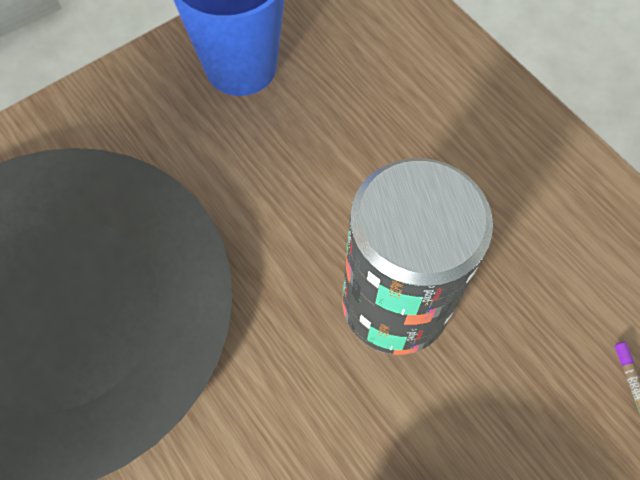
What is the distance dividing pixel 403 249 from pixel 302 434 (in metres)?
0.144

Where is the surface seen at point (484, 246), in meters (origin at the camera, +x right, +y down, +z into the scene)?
(0.075, 0.003, 0.317)

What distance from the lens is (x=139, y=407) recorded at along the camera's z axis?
1.289 ft

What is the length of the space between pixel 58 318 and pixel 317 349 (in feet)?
0.518

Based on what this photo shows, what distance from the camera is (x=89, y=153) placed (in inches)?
17.96

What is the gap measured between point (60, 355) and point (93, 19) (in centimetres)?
121.9

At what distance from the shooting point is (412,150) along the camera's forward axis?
478 mm

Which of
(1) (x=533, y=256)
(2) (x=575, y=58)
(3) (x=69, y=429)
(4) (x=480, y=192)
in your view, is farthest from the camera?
(2) (x=575, y=58)

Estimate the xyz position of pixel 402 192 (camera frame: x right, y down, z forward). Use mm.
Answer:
(38, -22, 326)

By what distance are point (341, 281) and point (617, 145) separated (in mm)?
1077

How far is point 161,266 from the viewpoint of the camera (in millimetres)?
435

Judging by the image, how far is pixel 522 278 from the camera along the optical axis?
17.28 inches

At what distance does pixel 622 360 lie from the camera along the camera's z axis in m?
0.412

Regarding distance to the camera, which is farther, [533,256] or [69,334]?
[533,256]

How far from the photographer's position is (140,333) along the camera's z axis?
0.419 m

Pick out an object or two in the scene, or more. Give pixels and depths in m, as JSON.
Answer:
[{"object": "can", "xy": [412, 252], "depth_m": 0.313}]

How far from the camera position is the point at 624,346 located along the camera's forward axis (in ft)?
1.355
